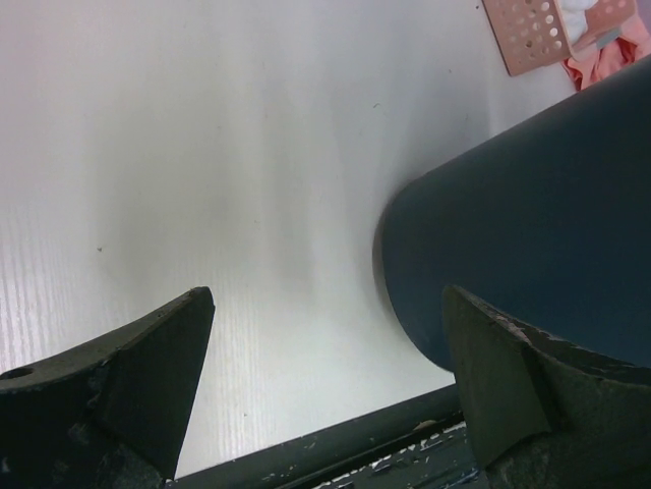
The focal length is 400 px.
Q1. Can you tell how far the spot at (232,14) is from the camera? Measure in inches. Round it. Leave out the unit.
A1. 13

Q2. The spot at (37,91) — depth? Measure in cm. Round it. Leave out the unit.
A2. 26

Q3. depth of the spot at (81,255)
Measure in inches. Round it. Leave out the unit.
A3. 10

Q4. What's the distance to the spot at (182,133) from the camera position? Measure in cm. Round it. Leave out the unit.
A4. 30

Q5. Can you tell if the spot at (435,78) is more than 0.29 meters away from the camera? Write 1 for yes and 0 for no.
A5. 1

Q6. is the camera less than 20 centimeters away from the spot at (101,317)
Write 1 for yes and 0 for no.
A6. 0

